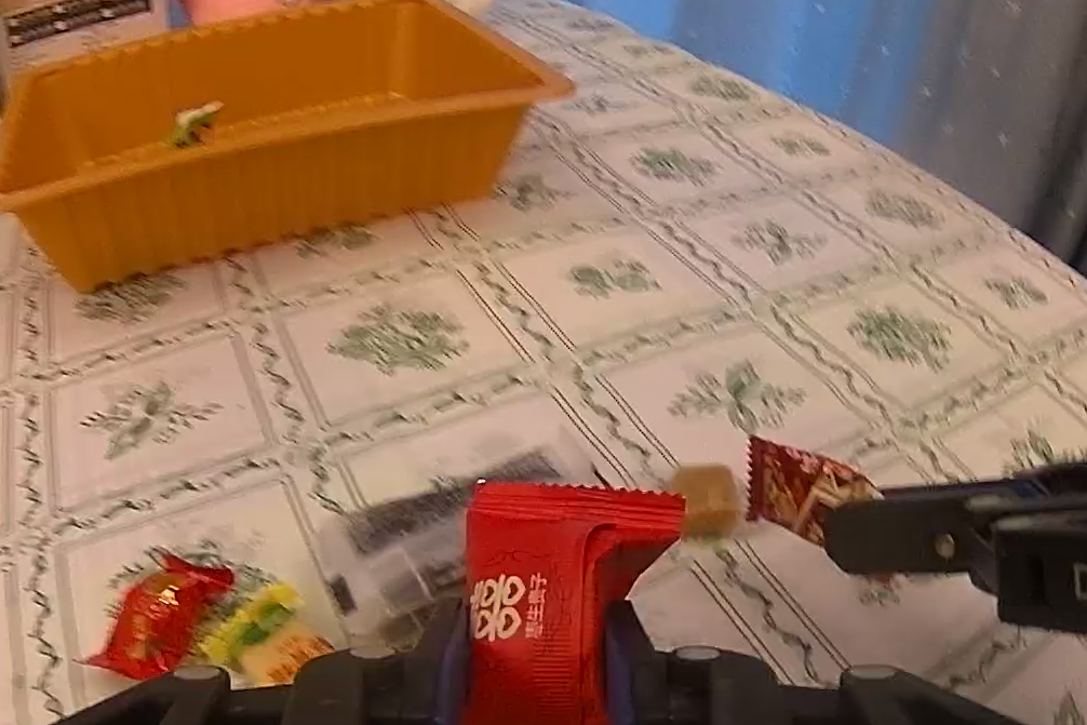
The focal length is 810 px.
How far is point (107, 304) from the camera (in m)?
0.329
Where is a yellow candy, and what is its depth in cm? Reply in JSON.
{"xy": [263, 635], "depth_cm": 20.6}
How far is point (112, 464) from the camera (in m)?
0.261
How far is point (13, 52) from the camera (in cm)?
44.6
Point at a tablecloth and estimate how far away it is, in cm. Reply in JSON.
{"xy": [776, 300], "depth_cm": 35.4}
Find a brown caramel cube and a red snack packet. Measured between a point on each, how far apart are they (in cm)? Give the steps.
Brown caramel cube: pixel (710, 494), depth ≈ 25.0 cm
Red snack packet: pixel (554, 603), depth ≈ 14.0 cm
Difference in the image plane ≈ 5.2 cm
Depth difference = 25.0 - 14.0 = 11.0 cm
Distance = sqrt(difference in the image plane^2 + depth difference^2) = sqrt(5.2^2 + 11.0^2) = 12.2 cm
